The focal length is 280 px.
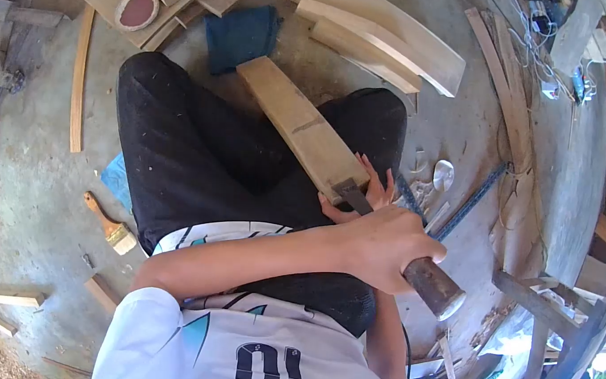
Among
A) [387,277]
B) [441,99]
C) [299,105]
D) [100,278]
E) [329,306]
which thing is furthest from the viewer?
[441,99]

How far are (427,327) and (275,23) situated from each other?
3.751ft

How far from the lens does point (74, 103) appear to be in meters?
0.470

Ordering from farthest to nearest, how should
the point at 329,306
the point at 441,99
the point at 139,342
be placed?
the point at 441,99
the point at 329,306
the point at 139,342

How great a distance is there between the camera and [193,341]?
0.283 meters

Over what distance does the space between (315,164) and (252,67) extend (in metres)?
0.258

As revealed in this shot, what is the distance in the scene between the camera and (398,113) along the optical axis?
0.520m

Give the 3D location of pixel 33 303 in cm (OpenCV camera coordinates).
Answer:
(-82.5, 36.8, 48.9)

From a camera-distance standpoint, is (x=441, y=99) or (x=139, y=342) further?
(x=441, y=99)

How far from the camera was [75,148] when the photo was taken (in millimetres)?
495

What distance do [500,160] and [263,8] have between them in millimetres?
908

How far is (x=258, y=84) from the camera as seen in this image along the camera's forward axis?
1.656 feet

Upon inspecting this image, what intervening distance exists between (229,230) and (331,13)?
0.494 metres

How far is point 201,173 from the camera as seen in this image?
0.409 m

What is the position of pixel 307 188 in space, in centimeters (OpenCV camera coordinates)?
(0.8, -0.2, 47.3)

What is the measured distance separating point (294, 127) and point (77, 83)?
54.3 centimetres

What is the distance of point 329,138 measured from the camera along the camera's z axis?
0.444m

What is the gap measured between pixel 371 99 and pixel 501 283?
109.0 cm

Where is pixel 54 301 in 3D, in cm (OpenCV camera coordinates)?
(-77.5, 36.9, 55.3)

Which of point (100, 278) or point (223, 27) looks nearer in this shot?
point (223, 27)

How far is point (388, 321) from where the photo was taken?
385mm

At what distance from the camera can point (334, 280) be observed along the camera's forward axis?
0.327m

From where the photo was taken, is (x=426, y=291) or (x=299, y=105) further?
(x=299, y=105)
